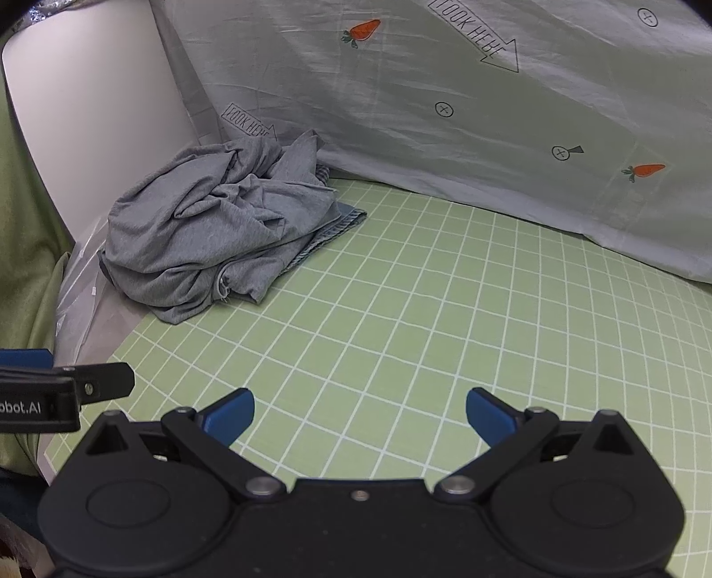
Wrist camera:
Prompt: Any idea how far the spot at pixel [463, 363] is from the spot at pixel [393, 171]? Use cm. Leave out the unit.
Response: 38.8

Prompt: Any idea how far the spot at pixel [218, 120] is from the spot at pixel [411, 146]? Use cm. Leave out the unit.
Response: 43.9

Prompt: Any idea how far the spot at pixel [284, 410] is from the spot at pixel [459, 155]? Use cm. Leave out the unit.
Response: 45.5

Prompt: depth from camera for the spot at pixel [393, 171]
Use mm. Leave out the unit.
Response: 554

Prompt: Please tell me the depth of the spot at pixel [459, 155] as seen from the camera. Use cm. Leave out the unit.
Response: 48.2

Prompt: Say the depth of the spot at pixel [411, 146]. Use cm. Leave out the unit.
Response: 50.7

